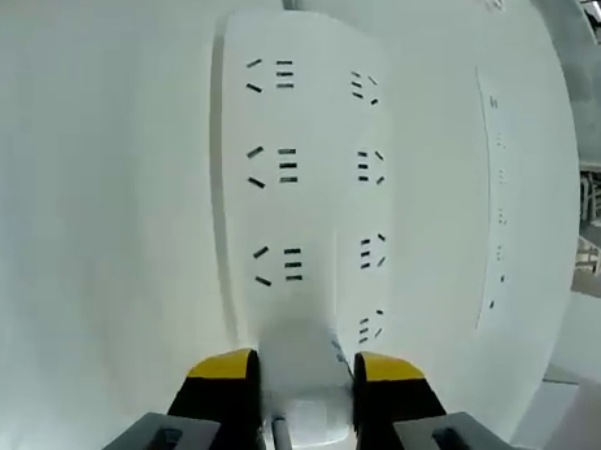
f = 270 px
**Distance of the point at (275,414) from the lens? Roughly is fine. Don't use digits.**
Seventy-nine millimetres.

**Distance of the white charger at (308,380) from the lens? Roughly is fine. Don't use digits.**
Eighty-four millimetres.

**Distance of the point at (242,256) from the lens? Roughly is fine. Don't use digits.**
One hundred twenty-four millimetres.

